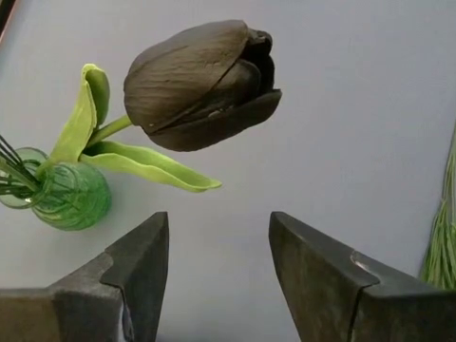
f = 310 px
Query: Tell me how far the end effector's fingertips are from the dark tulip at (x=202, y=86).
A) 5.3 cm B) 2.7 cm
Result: A
